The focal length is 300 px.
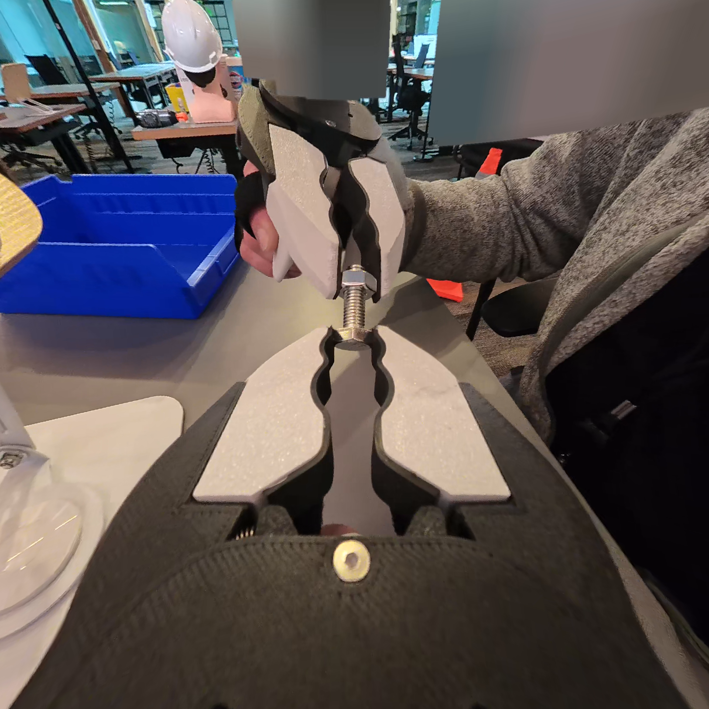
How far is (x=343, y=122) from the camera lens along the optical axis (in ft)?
0.554

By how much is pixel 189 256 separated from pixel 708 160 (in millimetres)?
557

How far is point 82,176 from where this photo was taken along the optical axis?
0.438m

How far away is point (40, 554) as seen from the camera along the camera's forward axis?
18.7 centimetres

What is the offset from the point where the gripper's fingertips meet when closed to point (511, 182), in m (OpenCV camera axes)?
(0.177, -0.184, 0.193)

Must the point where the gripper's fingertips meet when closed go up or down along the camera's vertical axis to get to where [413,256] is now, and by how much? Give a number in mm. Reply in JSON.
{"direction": "up", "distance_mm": 92}

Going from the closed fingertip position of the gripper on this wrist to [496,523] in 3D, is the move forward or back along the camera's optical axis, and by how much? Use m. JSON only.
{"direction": "back", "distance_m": 0.085}

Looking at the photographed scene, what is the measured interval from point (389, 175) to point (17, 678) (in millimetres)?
338

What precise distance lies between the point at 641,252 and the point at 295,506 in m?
0.272

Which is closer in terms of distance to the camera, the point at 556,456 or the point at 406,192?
the point at 406,192

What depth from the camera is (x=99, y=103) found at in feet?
8.954

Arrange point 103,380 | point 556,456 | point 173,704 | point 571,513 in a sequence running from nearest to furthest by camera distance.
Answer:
point 173,704 → point 571,513 → point 556,456 → point 103,380

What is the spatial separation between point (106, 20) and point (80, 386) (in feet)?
25.196

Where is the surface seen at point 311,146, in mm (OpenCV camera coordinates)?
(-22, -107, 152)

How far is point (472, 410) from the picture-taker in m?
0.083

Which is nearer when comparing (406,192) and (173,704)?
(173,704)

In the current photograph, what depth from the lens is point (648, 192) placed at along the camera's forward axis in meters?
0.220

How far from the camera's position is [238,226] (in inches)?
8.57

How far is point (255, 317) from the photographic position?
0.364 metres

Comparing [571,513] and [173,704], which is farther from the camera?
[571,513]

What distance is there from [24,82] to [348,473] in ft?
13.113

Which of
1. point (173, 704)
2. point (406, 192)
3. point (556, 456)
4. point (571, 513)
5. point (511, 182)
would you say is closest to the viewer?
point (173, 704)

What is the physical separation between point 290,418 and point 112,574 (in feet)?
0.142

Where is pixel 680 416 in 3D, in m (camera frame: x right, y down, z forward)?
(0.214, 0.041, 0.195)

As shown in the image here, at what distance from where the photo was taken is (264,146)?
13.6 cm

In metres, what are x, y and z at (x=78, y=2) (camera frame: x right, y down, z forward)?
(-3.796, -4.844, 4.097)

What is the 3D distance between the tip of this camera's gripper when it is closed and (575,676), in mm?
120
